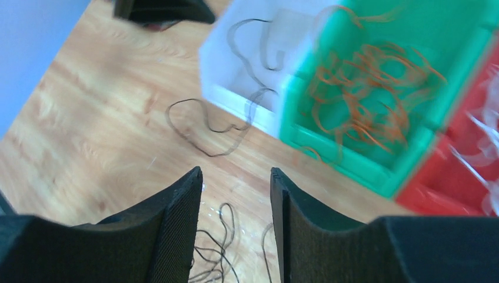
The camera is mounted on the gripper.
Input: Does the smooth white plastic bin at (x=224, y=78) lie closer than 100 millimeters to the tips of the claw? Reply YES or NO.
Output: NO.
